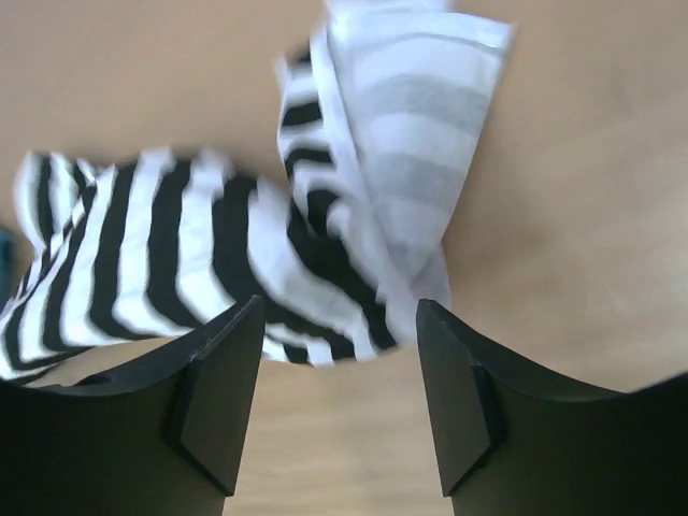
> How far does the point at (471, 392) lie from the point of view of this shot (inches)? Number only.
3.4
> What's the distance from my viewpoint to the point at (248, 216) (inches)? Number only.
8.4
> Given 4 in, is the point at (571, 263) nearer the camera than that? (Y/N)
N
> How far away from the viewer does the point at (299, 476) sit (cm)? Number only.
26.8
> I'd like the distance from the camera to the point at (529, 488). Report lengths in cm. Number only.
6.5
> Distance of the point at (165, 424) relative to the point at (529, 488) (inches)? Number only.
2.4
